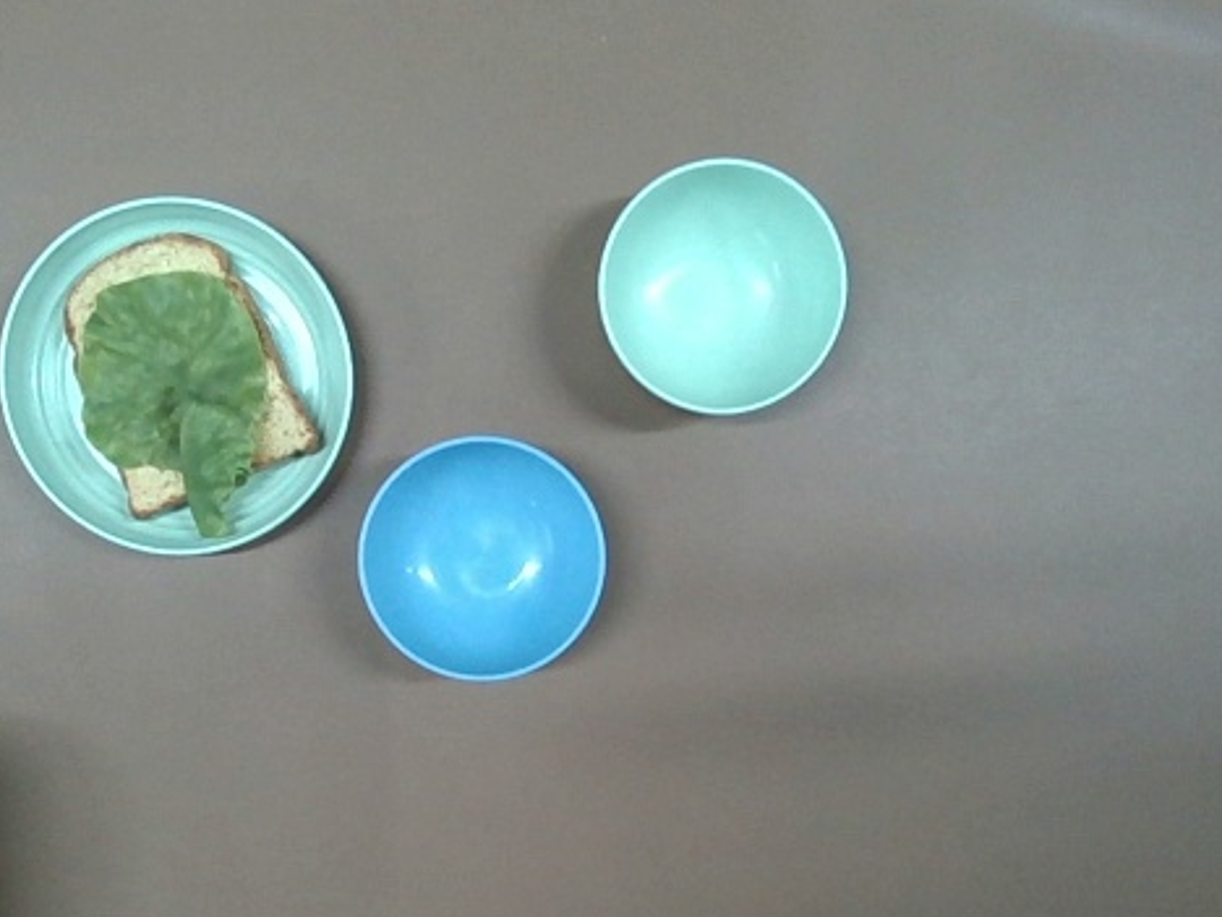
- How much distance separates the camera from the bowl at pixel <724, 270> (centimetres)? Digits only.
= 58.6
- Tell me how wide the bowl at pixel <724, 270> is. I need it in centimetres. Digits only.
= 13.2
